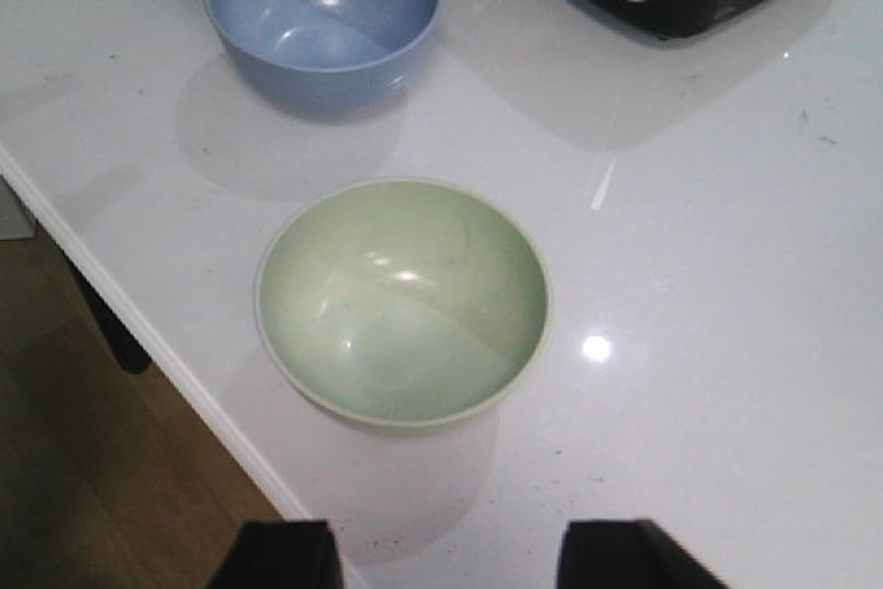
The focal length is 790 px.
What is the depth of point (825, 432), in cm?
40.1
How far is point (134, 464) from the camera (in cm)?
119.5
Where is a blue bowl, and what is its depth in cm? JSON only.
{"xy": [316, 55], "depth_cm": 50.2}
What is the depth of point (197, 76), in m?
0.494
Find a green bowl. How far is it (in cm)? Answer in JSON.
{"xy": [406, 298], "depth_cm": 40.2}
